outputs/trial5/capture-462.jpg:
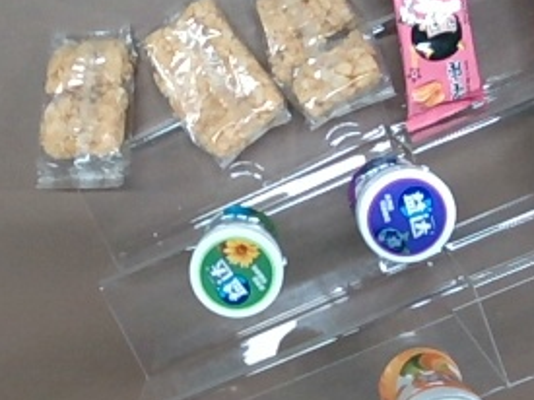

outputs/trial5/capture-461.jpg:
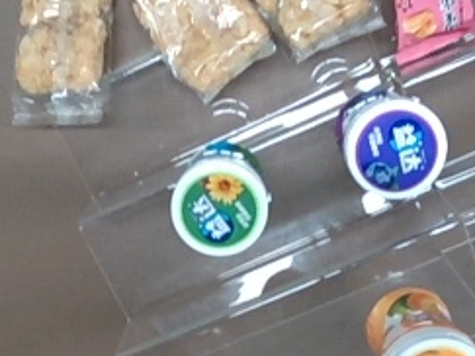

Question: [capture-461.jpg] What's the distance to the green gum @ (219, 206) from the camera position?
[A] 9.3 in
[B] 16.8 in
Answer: B

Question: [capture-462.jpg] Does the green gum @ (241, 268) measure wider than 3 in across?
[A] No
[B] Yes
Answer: A

